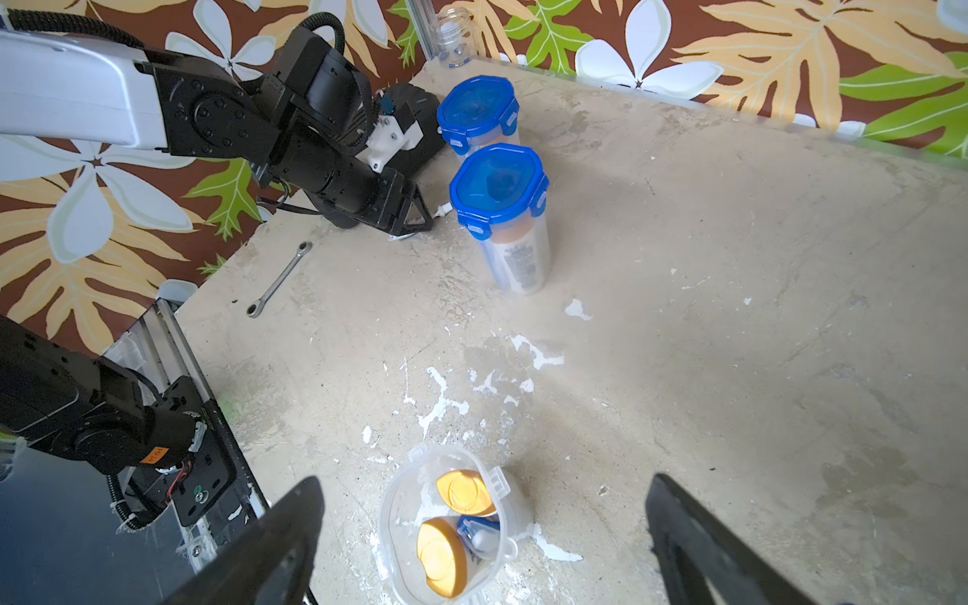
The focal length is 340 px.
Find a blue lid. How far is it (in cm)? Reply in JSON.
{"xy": [499, 185], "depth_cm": 30.1}
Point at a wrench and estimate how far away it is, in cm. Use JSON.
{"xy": [257, 305], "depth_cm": 53.0}
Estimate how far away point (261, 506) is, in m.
0.387
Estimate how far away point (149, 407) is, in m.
0.399
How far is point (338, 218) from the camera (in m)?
0.524
